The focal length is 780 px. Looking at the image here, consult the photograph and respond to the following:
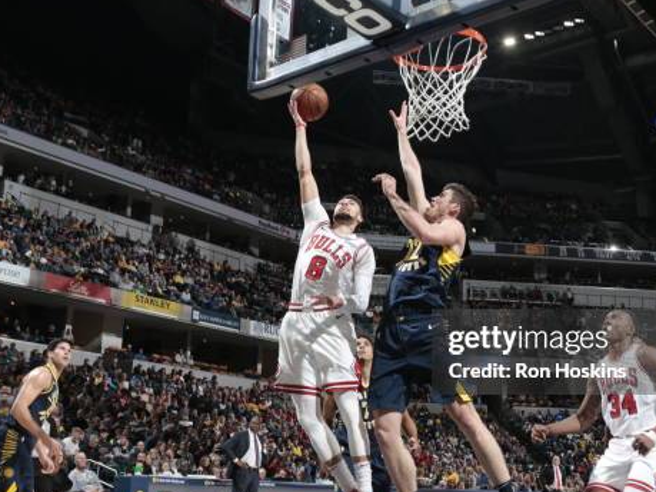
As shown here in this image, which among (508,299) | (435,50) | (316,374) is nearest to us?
(316,374)

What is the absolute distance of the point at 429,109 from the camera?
957cm

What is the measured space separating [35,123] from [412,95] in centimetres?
1975

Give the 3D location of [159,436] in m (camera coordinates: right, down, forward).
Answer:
(-3.59, 4.07, 16.75)

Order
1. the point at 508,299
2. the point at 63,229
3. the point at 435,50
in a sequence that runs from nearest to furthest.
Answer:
the point at 435,50
the point at 63,229
the point at 508,299

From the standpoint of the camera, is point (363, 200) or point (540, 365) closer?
point (540, 365)

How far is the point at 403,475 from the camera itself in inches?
182

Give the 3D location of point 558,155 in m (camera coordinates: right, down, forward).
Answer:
(12.33, -4.86, 41.59)

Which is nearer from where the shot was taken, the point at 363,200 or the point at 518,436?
the point at 518,436

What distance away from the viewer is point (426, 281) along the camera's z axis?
16.5 feet

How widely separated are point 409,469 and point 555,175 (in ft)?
134

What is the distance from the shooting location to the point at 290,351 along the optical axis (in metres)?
5.03

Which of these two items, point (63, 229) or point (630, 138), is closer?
point (63, 229)

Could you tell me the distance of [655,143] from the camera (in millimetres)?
38585

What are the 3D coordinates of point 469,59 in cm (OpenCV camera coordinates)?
(167, -220, 919)

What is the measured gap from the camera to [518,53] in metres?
32.3

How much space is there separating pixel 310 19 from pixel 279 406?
18.5 meters

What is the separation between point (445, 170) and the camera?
40994mm

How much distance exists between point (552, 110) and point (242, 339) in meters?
19.8

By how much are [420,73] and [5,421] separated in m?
6.08

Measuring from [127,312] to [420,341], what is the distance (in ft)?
73.2

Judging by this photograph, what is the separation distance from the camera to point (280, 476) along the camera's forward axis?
15.7 m

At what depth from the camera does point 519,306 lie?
36.1 metres
